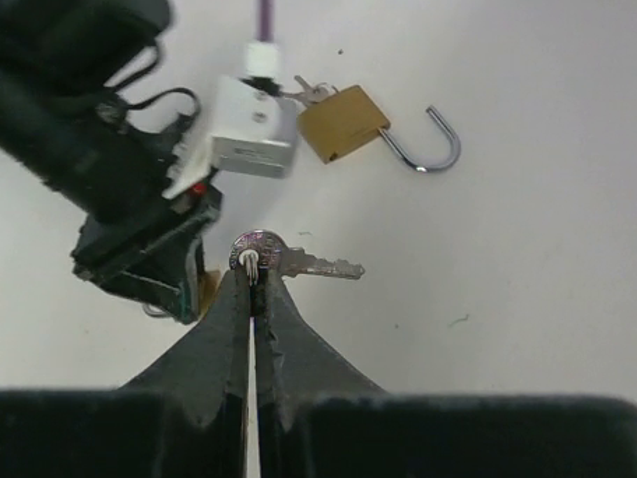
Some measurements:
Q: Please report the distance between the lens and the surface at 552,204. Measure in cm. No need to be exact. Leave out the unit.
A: 50
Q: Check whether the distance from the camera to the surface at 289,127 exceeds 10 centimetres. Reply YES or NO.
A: YES
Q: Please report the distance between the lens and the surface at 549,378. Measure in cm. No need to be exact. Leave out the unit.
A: 44
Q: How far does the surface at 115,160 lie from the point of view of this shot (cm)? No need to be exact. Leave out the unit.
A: 30
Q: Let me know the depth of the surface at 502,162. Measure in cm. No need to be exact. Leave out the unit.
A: 52
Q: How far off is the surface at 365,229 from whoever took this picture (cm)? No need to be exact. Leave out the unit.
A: 50
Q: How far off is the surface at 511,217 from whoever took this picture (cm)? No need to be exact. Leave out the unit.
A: 50
